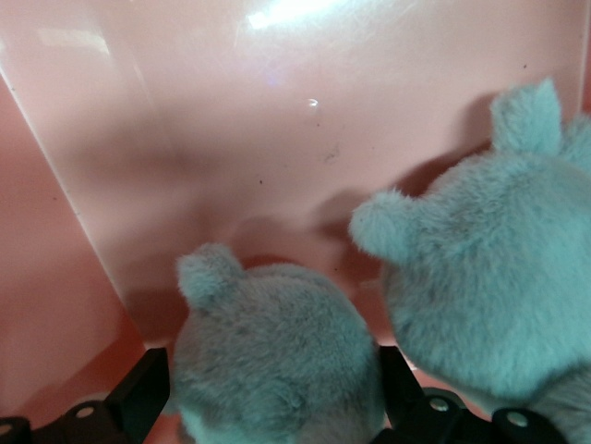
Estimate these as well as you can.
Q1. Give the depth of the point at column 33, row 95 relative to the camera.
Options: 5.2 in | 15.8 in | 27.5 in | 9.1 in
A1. 5.2 in

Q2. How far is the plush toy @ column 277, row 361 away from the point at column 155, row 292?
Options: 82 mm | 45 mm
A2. 82 mm

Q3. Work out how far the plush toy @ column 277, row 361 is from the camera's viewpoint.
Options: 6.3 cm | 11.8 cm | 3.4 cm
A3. 11.8 cm

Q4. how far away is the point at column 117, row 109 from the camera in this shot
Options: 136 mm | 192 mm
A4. 136 mm

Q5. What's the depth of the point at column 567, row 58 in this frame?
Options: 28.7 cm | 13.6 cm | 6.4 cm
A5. 13.6 cm

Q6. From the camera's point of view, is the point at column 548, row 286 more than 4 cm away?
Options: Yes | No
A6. Yes

